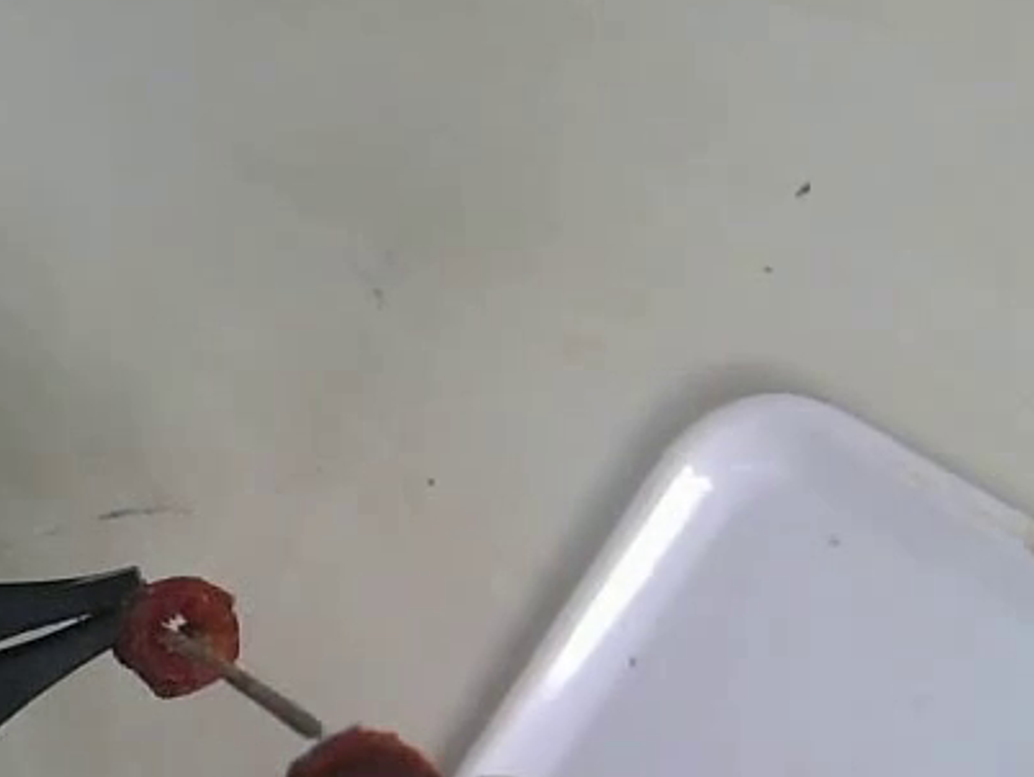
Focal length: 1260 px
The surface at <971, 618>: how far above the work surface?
About 0.0 cm.

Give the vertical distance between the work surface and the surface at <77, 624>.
About 10.8 cm.

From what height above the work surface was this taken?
About 25.8 cm.

